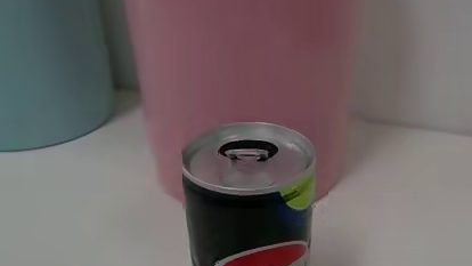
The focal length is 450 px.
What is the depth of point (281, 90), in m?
0.267
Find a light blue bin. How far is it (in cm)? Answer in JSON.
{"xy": [54, 65], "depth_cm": 36.3}
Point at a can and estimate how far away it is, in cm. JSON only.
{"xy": [247, 204], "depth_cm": 15.8}
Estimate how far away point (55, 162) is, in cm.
36.8
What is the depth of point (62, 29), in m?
0.359
